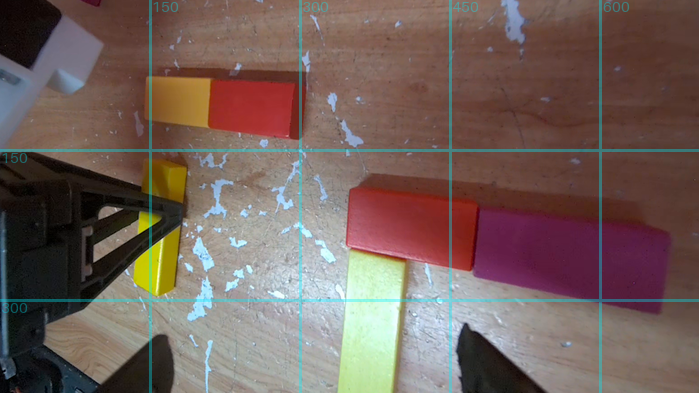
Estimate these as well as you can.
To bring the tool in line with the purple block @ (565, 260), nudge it right.
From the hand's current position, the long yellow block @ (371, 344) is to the right.
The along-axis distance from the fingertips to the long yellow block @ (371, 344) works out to 1.6 in.
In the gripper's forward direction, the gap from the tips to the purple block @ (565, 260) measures 1.2 in.
